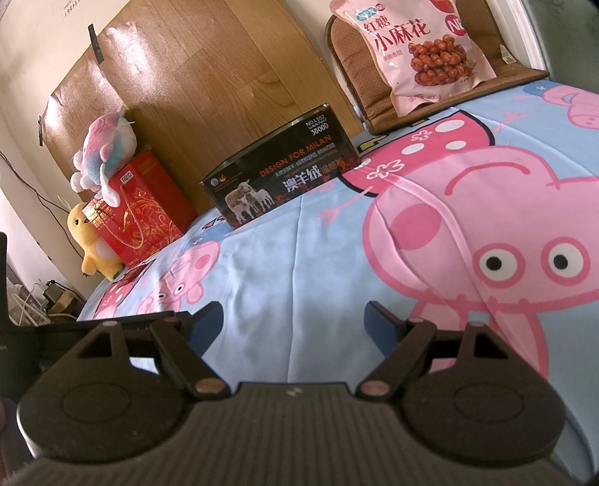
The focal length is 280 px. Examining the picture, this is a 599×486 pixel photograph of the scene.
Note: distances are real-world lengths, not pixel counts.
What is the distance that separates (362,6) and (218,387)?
501 millimetres

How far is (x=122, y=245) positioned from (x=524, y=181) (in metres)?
0.720

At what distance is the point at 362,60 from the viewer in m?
0.429

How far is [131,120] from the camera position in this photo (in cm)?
53.2

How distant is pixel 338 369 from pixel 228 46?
21.56 inches

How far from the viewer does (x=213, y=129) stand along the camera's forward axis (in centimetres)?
54.1

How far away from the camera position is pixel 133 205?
1.718 feet

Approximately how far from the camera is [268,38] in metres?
0.417

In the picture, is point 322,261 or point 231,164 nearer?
point 322,261

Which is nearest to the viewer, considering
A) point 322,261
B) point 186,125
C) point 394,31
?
point 322,261

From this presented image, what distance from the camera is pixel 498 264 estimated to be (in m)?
0.127

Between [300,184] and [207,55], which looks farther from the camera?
[207,55]

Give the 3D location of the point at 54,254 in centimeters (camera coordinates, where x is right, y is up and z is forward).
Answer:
(-75.7, -4.8, 64.9)

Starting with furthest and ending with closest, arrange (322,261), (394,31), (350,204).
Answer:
(394,31) → (350,204) → (322,261)

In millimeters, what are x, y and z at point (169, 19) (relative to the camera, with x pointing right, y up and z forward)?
(-249, 448, 392)

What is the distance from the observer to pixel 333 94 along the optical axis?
0.490 meters

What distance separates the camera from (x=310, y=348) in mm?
163

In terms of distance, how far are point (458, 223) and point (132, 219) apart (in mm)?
597

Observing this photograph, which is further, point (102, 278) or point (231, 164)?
point (102, 278)

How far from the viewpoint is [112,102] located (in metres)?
0.505

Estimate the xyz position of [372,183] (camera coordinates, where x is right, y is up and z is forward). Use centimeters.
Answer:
(8.4, 5.9, 27.9)

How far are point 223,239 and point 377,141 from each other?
0.265 metres

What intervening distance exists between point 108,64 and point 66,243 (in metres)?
0.586
